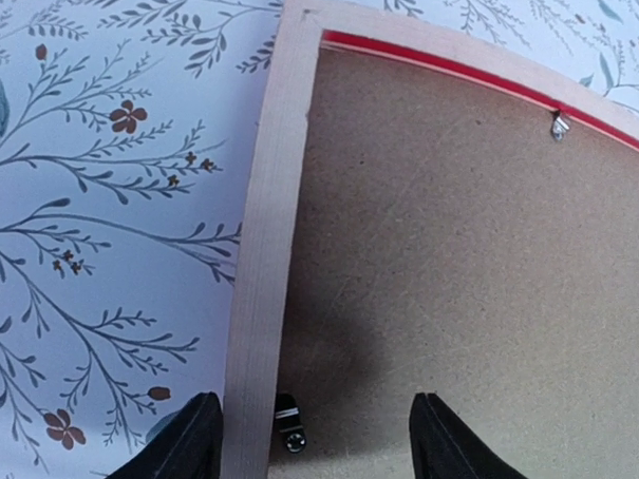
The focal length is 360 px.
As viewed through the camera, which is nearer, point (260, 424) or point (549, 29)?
point (260, 424)

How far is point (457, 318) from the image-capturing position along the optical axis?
0.13 meters

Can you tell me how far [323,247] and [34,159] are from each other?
0.12m

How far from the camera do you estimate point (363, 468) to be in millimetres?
120

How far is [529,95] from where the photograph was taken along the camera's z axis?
0.13 meters

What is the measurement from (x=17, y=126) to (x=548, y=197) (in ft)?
0.76

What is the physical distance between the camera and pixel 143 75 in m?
0.12

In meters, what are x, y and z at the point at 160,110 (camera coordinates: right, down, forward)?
(-0.060, -0.048, 0.120)

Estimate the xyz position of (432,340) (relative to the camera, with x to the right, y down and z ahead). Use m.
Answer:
(0.042, 0.037, 0.126)

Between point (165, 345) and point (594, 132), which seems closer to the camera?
point (165, 345)

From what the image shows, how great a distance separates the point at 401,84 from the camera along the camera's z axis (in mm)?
128

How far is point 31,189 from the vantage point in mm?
109

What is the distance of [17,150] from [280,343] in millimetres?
131

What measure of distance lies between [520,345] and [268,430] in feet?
0.34

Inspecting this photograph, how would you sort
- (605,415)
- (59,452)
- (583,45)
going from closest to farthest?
(59,452)
(605,415)
(583,45)

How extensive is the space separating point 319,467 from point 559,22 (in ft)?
0.87

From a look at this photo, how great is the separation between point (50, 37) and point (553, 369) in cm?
27.5

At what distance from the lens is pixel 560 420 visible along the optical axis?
134mm

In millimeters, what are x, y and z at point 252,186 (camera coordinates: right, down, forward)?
(-21, -16, 109)

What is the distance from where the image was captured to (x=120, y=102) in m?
0.12

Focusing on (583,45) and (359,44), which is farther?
(583,45)

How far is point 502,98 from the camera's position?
0.13m

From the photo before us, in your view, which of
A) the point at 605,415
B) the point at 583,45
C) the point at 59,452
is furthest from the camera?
the point at 583,45
